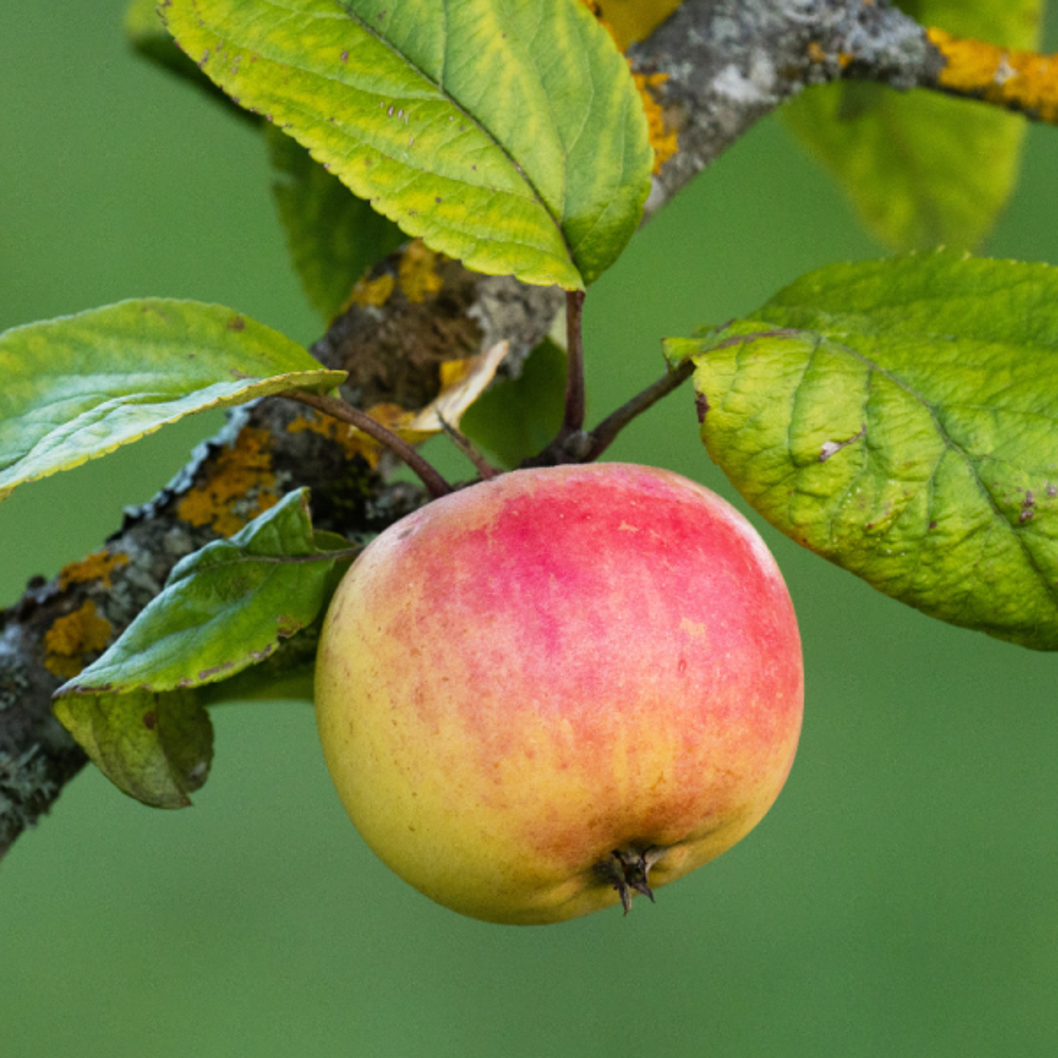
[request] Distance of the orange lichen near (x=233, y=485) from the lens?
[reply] About 295 mm.
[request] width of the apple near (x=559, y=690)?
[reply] About 65 mm.
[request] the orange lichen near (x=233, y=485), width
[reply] About 11 mm.
